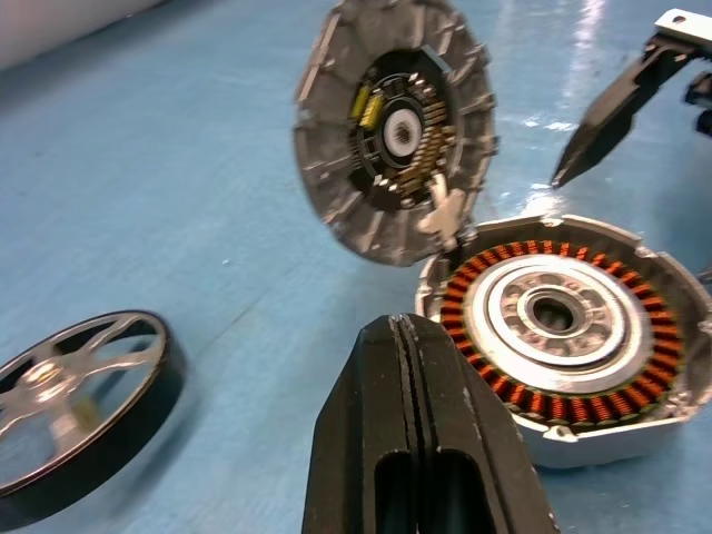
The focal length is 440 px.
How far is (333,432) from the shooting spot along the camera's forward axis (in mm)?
67

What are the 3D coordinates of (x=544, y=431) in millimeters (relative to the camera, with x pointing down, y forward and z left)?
(45, 121, -52)

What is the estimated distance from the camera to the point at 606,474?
0.474 feet

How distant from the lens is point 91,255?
24.1cm

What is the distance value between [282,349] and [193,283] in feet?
0.217

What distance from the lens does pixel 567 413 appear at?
0.129m

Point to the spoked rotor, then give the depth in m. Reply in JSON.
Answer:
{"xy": [78, 412], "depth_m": 0.150}

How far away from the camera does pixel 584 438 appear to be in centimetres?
11.9

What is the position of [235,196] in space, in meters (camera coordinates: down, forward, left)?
(-0.044, 0.263, 0.072)

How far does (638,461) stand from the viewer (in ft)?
0.477

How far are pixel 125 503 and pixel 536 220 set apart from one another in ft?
0.614

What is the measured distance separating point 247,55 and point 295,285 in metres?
0.262

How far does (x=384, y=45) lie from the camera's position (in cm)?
13.8

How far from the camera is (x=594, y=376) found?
13.3 centimetres

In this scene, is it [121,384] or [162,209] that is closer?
[121,384]

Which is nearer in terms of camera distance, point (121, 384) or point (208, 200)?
point (121, 384)

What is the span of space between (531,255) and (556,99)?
0.190m

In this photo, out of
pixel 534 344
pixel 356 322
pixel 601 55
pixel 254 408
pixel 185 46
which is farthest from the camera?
pixel 185 46
